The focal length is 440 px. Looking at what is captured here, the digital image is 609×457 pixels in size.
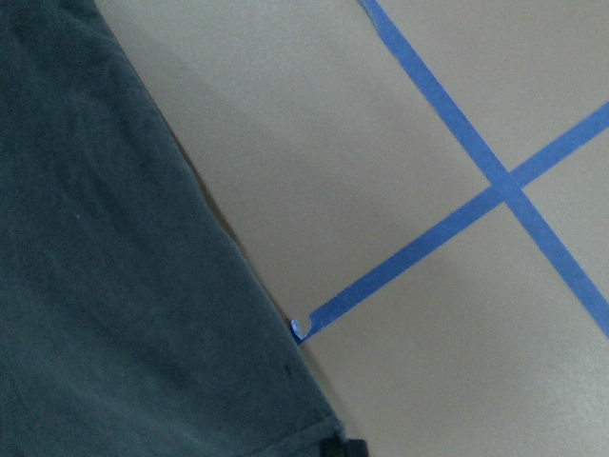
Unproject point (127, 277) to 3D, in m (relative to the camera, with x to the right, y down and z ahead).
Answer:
(-0.089, 0.025, 0.220)

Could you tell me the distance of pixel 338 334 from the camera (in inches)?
9.05

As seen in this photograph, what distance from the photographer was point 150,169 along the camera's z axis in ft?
0.732

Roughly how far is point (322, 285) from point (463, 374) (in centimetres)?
8.4

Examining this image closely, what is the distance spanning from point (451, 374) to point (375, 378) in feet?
0.126

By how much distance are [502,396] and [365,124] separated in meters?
0.155

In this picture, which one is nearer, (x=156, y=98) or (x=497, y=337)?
(x=497, y=337)

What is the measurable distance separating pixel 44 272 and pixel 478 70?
0.246m

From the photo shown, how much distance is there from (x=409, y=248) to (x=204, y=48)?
15.5 cm

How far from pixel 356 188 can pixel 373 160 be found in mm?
17

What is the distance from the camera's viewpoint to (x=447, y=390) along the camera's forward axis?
223 millimetres

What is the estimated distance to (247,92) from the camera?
0.780 feet

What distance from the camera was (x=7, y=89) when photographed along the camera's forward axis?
0.761 feet

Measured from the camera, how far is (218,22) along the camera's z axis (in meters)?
0.240

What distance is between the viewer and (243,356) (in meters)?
0.206

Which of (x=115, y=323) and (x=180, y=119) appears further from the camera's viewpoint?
(x=180, y=119)

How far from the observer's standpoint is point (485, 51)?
0.224m

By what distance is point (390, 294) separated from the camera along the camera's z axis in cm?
22.7

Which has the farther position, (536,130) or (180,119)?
(180,119)

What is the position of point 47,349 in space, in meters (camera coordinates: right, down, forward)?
(-0.132, 0.063, 0.224)

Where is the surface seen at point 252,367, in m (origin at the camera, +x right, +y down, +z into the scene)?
(-0.025, 0.065, 0.204)
